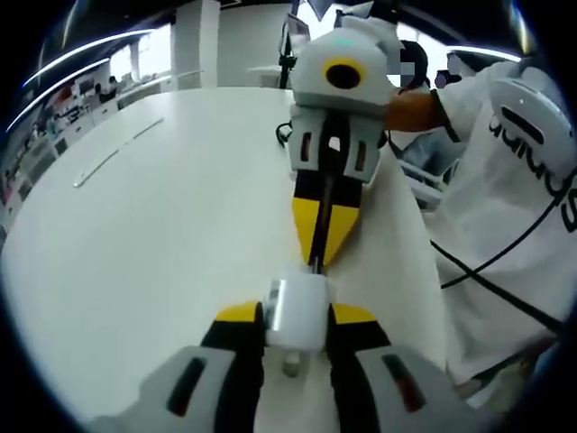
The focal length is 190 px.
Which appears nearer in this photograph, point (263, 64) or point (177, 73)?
point (177, 73)

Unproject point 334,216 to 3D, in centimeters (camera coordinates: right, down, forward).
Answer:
(3.1, 0.0, 13.9)

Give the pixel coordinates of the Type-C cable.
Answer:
(317, 267)

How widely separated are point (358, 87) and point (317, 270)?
13.9 centimetres

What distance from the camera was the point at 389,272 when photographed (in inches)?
6.14

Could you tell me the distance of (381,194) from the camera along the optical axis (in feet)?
0.771

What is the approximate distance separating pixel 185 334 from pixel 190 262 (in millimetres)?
62

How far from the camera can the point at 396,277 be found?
0.503ft

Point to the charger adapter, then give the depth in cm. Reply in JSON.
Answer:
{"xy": [296, 313], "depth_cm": 8.9}

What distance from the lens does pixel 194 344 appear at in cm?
9.9

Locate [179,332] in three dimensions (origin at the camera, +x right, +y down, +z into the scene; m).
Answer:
(-0.083, 0.085, 0.102)

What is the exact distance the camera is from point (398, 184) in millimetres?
261

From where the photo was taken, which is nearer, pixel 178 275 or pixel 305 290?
pixel 305 290

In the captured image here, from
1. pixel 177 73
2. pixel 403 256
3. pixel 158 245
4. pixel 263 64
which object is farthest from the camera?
pixel 263 64

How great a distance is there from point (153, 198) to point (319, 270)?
0.670 feet

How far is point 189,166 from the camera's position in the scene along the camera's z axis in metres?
0.234

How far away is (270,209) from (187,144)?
21.3cm

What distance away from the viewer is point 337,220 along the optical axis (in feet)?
0.454

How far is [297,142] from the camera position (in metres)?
0.146

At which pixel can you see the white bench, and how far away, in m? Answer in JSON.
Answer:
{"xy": [162, 235], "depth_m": 0.155}
